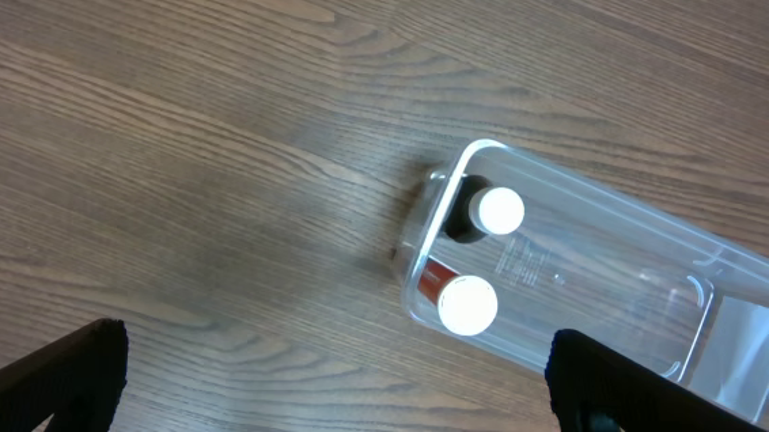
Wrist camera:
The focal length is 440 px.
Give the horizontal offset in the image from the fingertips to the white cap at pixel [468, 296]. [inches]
right: 2.9
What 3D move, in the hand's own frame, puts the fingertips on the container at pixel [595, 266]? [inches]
right: 9.4 / down: 6.7 / forward: 10.2
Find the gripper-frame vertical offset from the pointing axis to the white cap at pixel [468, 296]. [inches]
down: 3.6
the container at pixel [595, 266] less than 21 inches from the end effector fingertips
Yep
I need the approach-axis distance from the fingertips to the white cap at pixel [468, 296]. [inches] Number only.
4.9
